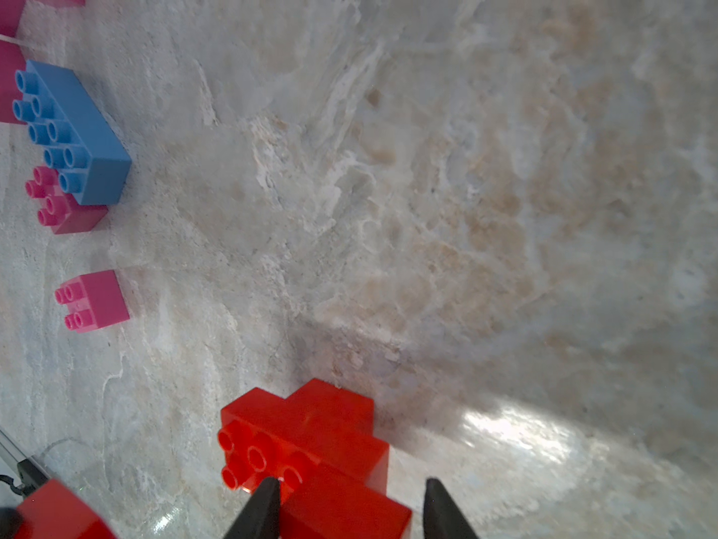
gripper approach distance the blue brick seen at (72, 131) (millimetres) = 120
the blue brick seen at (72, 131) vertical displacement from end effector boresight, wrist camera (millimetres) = 84 up
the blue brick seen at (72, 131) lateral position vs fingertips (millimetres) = 142 left
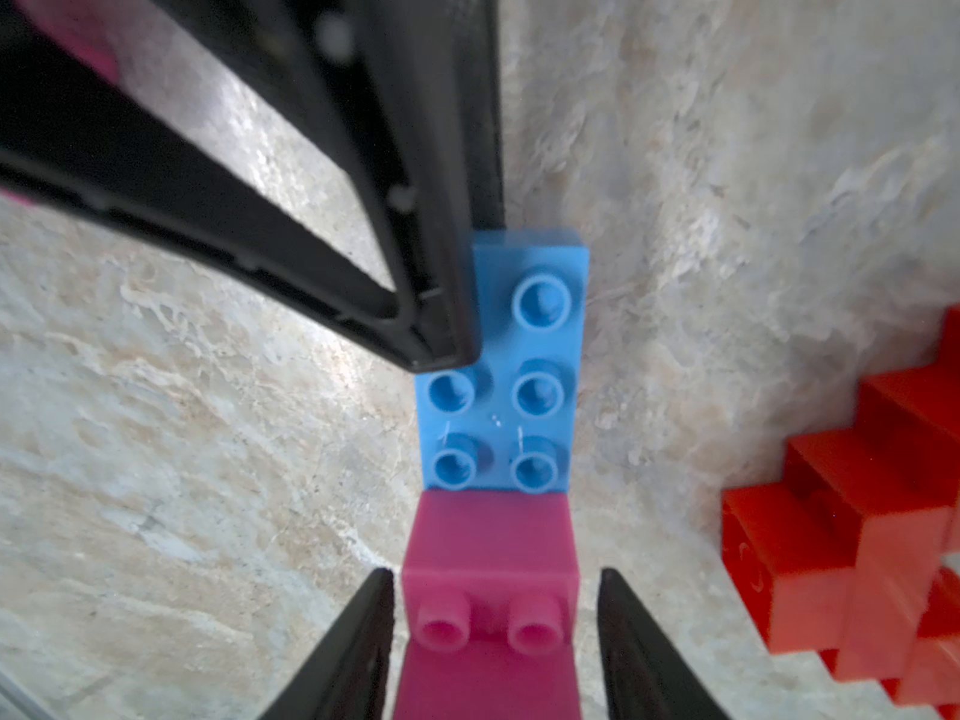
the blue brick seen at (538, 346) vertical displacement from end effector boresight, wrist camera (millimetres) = 57 up
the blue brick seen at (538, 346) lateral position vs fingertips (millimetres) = 6 right
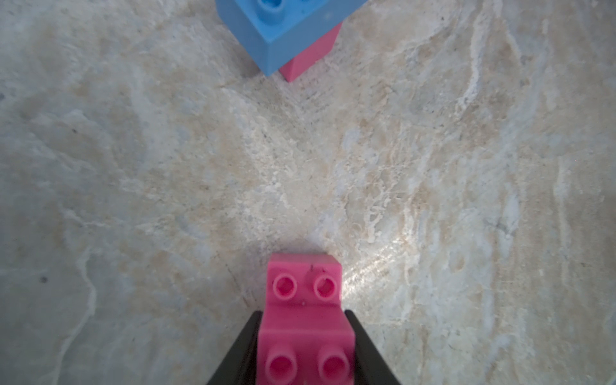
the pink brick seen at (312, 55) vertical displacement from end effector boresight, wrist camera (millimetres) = 98 up
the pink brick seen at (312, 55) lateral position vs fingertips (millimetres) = 4 right
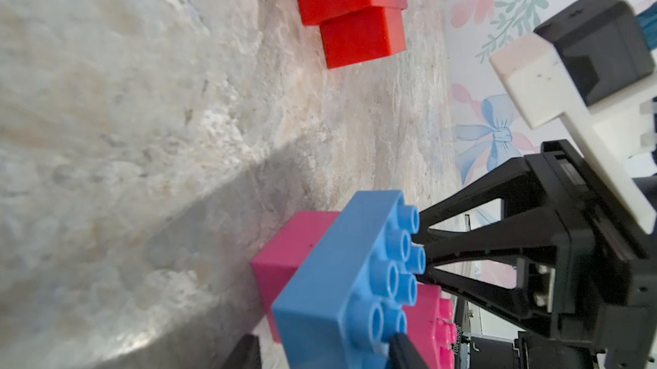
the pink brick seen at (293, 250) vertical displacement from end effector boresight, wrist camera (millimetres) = 13 up
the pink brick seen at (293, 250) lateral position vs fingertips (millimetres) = 10 left
